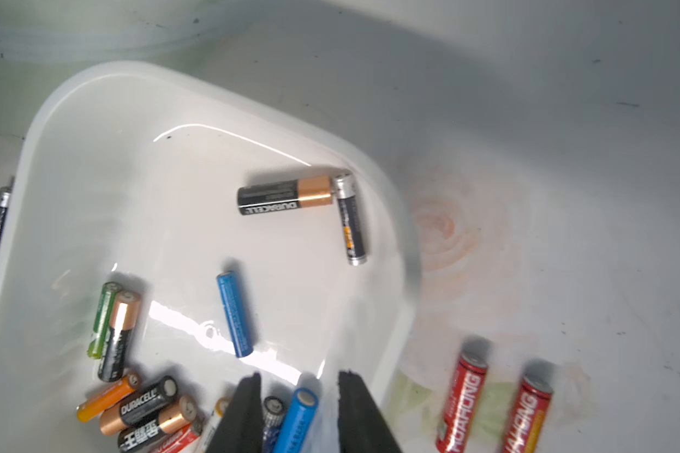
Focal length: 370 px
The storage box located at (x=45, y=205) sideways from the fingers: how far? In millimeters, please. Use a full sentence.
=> Lining my fingers up with the storage box located at (x=45, y=205) takes a sideways move of 110 mm left.
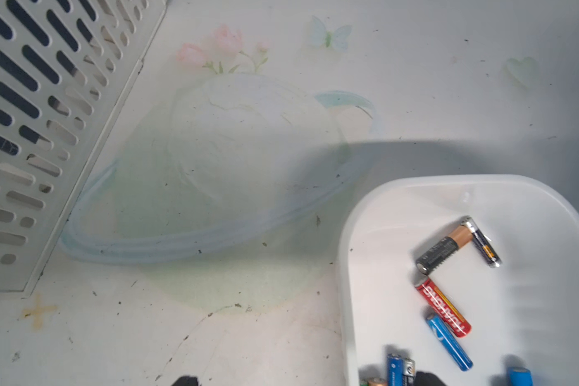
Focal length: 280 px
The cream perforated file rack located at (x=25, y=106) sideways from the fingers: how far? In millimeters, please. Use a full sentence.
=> Lining my fingers up with the cream perforated file rack located at (x=25, y=106) takes a sideways move of 165 mm left.
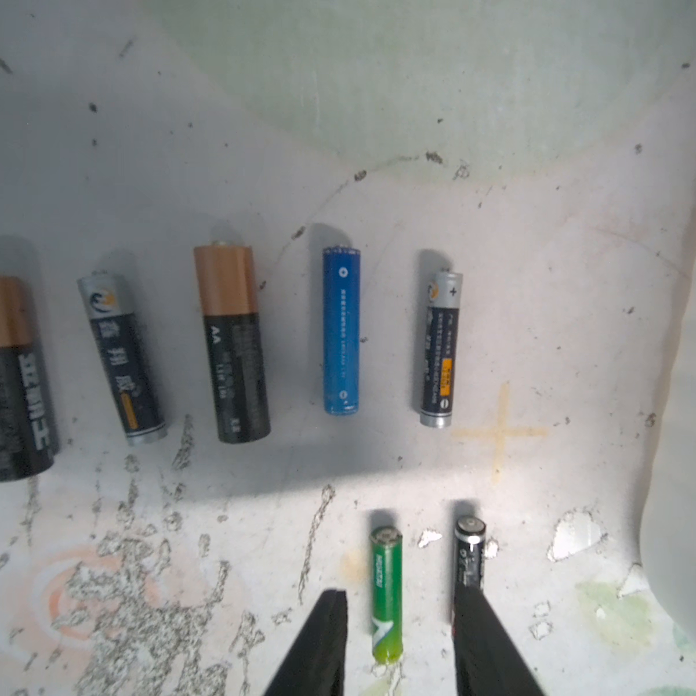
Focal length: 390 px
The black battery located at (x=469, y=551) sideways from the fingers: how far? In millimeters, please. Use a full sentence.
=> Lining my fingers up with the black battery located at (x=469, y=551) takes a sideways move of 21 mm right.
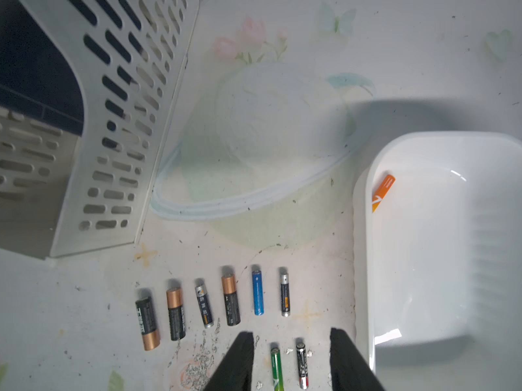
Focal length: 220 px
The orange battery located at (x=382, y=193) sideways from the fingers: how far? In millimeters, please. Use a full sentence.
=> Lining my fingers up with the orange battery located at (x=382, y=193) takes a sideways move of 97 mm right.
